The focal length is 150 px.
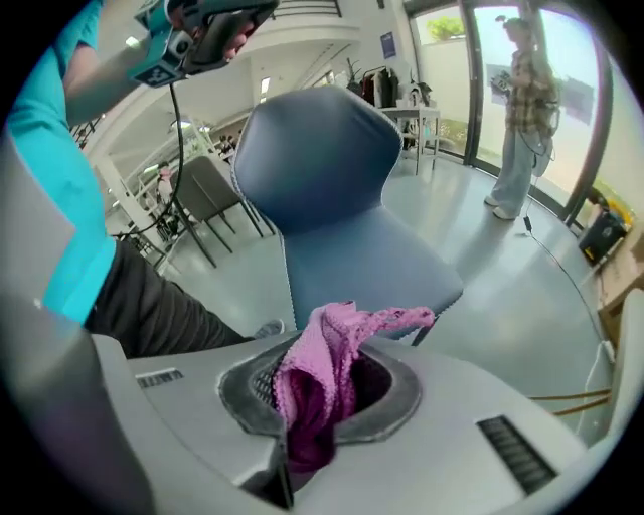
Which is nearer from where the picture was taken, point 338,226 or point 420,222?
point 338,226

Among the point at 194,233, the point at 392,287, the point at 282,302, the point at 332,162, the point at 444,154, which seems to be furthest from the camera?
the point at 444,154

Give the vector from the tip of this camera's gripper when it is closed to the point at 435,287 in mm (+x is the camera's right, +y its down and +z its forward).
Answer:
(256, 24, 184)

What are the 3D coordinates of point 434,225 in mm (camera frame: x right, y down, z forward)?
(863, -211, 1023)

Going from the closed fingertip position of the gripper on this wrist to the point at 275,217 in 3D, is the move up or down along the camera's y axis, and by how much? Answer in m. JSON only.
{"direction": "up", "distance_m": 0.157}

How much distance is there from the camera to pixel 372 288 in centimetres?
33.2

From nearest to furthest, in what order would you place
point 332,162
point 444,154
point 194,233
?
point 332,162
point 194,233
point 444,154

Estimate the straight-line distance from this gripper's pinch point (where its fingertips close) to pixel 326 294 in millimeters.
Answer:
246

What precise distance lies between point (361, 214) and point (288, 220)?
248mm

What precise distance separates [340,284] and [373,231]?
0.650ft

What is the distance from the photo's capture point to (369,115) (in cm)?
32.3

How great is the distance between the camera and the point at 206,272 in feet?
4.080

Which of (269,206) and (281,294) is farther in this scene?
(281,294)

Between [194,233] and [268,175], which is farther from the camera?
[194,233]

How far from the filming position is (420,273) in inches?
12.72

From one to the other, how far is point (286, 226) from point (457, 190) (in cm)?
182.1

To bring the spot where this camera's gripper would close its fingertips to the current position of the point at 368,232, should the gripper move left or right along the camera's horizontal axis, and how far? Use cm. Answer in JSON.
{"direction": "right", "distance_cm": 14.3}

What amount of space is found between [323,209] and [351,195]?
0.101 meters

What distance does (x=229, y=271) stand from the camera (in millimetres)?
1160

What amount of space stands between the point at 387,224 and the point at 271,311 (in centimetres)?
76.6

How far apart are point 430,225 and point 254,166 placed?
48.51 inches

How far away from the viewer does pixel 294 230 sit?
0.484m

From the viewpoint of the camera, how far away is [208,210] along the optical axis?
0.964 metres

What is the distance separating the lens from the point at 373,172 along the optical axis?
16.60 inches

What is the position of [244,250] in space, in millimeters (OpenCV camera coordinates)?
(-738, -17, 1297)

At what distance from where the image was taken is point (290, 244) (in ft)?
1.570

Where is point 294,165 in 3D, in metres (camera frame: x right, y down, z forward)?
(-0.077, -0.227, 0.357)
